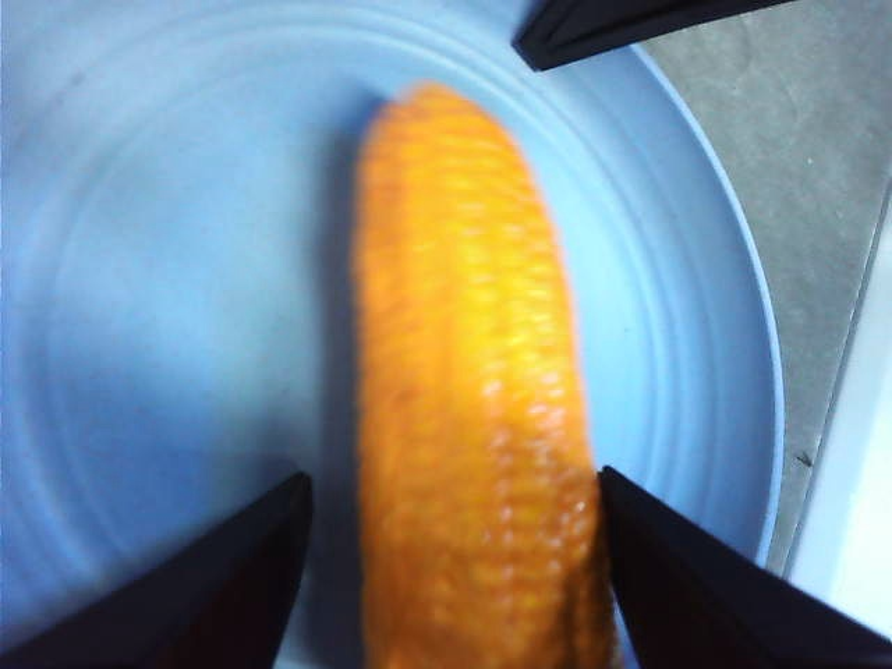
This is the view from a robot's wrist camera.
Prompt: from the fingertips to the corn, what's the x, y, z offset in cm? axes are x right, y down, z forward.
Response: 0.3, 0.6, -2.3

